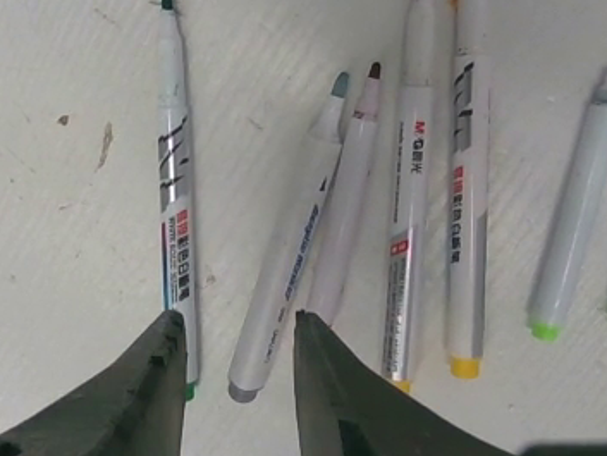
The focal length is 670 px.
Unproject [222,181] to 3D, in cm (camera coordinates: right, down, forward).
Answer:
(-2.7, -1.5, 21.8)

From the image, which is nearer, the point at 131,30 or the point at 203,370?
the point at 131,30

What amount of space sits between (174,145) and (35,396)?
11.2 centimetres

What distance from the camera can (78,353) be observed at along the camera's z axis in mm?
235

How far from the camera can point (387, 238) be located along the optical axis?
217 mm

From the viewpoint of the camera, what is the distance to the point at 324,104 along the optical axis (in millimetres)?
211

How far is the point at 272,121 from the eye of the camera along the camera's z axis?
21.3 centimetres

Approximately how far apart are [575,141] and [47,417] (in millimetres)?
175

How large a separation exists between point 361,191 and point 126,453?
148 mm

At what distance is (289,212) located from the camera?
213mm

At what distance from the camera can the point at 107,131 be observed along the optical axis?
0.714 ft

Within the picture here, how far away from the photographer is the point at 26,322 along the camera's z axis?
0.770ft

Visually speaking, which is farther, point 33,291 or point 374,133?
point 33,291

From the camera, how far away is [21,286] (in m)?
0.23

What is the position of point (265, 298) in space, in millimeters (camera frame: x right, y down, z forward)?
(-13, 23, 218)

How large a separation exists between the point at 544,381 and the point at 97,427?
0.584 ft

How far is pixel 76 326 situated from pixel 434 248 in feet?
0.42

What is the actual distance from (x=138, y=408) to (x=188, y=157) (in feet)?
0.44

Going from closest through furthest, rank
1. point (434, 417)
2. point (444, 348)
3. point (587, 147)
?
point (434, 417)
point (587, 147)
point (444, 348)

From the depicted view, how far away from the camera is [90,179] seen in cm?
22.2

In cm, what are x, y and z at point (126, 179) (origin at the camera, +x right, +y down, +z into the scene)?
(-5.9, -1.6, 22.1)

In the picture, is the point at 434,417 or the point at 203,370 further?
the point at 203,370

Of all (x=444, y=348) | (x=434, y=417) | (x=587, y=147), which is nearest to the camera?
(x=434, y=417)
